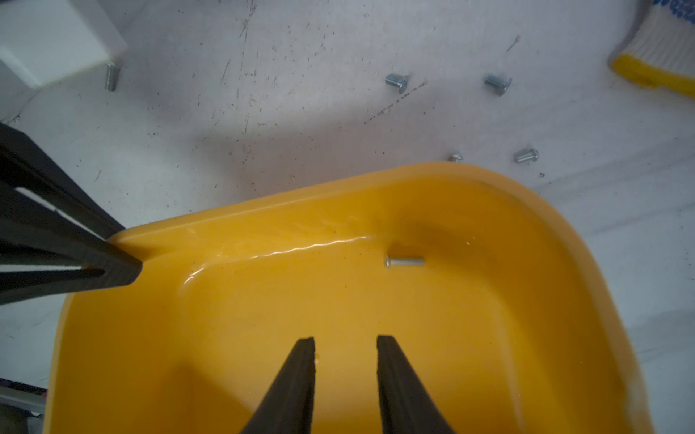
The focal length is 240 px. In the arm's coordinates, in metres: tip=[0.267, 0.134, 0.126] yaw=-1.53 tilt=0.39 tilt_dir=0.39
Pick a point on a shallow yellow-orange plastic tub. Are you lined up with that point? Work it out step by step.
Shallow yellow-orange plastic tub: at (261, 273)
Where the gripper would land: (360, 276)
Error right in the image ≈ -0.076 m
Error up in the image ≈ -0.003 m
Image right, in the arm's axes = (cos(yaw), sin(yaw)) = (cos(-1.53), sin(-1.53)) = (0.041, -0.999)
Image up, in the arm's axes = (-sin(yaw), cos(yaw)) = (0.999, 0.041)
Move = error right · image right + error up · image up = -0.076 · (0.041, -0.999) + (-0.003) · (0.999, 0.041) = (-0.006, 0.076) m
New position = tip + move = (0.267, 0.134) + (-0.006, 0.076) = (0.261, 0.210) m
Length of the move = √((-0.006)² + 0.076²) = 0.076 m
Lined up (within 0.02 m)? 0.076 ≥ 0.02, so no
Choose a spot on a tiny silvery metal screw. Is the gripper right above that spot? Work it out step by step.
Tiny silvery metal screw: at (396, 80)
Where the gripper would land: (360, 276)
Error right in the image ≈ 0.023 m
Error up in the image ≈ 0.134 m
Image right, in the arm's axes = (cos(yaw), sin(yaw)) = (cos(-1.53), sin(-1.53)) = (0.041, -0.999)
Image up, in the arm's axes = (-sin(yaw), cos(yaw)) = (0.999, 0.041)
Move = error right · image right + error up · image up = 0.023 · (0.041, -0.999) + 0.134 · (0.999, 0.041) = (0.135, -0.017) m
New position = tip + move = (0.267, 0.134) + (0.135, -0.017) = (0.402, 0.117) m
Length of the move = √(0.135² + (-0.017)²) = 0.136 m
Lined up (within 0.02 m)? 0.136 ≥ 0.02, so no
